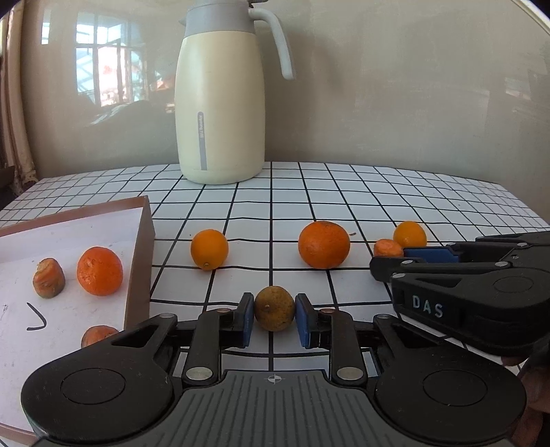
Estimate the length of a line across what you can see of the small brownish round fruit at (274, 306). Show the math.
Actual size ~ 2.8 cm
Edges: (274, 285), (274, 332)
Size in pixels = 332 - 285 = 47 px
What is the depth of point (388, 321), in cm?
8.7
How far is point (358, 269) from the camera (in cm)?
21.4
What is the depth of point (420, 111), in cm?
41.2
